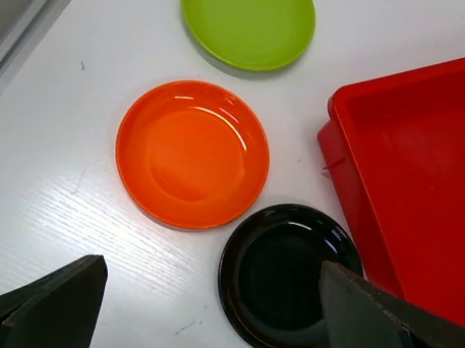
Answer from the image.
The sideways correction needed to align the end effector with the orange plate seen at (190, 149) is 31 mm to the left.
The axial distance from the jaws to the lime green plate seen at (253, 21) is 368 mm.
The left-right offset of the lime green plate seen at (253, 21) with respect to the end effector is 34 mm to the right.
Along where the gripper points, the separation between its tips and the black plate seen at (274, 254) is 146 mm.
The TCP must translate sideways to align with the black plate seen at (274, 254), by 52 mm to the right.
